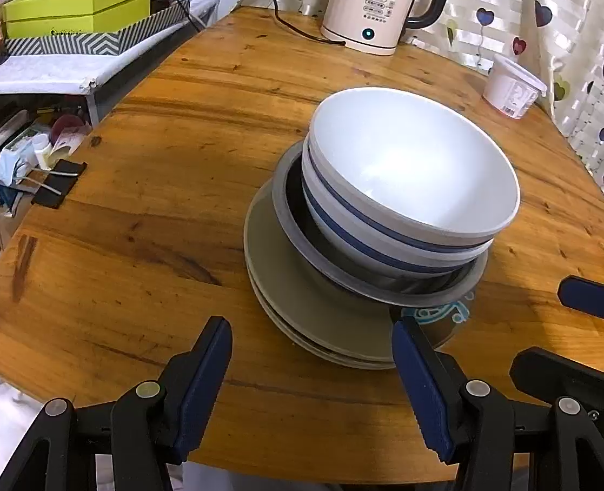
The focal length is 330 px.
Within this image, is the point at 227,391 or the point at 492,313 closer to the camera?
the point at 227,391

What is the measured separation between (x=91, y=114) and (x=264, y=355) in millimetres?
427

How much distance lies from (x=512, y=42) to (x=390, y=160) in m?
0.747

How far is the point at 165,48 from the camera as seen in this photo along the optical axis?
485 mm

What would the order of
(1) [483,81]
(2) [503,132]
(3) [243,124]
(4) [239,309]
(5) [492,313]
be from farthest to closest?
(1) [483,81], (2) [503,132], (3) [243,124], (5) [492,313], (4) [239,309]

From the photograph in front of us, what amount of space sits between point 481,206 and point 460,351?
10.0 centimetres

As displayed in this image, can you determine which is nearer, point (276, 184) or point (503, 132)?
point (276, 184)

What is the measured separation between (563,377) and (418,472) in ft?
0.347

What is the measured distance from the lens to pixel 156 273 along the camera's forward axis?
192 mm

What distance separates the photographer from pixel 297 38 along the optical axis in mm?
476

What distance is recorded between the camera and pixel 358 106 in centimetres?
17.8

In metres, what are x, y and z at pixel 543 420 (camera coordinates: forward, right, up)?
(0.061, 0.063, -0.046)

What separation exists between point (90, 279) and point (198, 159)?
0.429 ft

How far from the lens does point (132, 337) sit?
16.6 cm

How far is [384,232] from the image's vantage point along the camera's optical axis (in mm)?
126

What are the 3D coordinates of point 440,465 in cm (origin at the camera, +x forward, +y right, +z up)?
(15.1, 8.0, -13.0)

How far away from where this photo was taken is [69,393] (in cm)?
13.6

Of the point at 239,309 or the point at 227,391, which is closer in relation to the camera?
the point at 227,391

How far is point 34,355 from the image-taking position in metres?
0.141

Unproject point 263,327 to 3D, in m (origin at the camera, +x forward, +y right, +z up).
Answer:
(0.187, -0.022, -0.047)

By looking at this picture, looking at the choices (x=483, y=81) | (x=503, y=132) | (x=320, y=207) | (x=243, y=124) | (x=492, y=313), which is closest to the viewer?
(x=320, y=207)

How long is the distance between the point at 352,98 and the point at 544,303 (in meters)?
0.243

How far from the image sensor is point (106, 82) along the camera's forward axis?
1.206 feet
